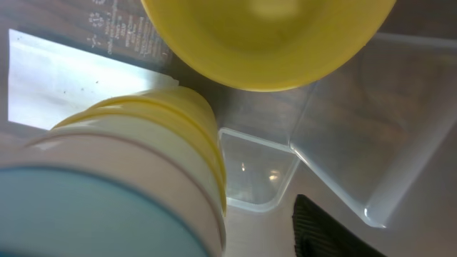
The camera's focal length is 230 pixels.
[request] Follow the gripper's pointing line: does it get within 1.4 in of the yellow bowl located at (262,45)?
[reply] No
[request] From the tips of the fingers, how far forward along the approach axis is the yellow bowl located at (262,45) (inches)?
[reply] 3.7 in
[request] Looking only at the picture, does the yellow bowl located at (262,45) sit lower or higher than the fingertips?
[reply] Higher
